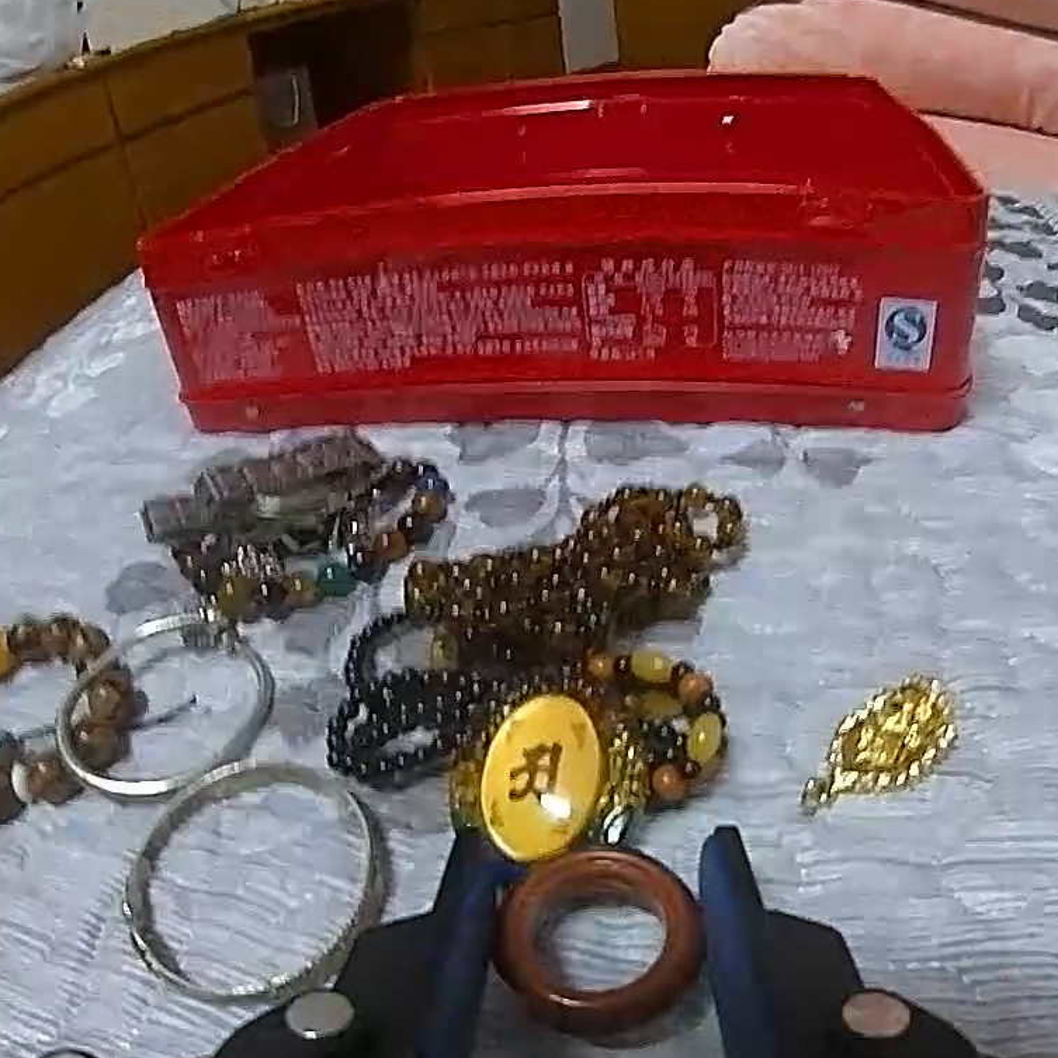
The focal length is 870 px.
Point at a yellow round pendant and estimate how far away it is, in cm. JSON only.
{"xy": [543, 762], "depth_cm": 13.9}
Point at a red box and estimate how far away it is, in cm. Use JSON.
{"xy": [676, 247], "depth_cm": 19.5}
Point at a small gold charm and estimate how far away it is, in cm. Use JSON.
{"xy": [902, 729], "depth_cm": 14.4}
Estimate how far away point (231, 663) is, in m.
0.179
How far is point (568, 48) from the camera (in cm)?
307.4
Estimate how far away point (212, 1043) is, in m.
0.116
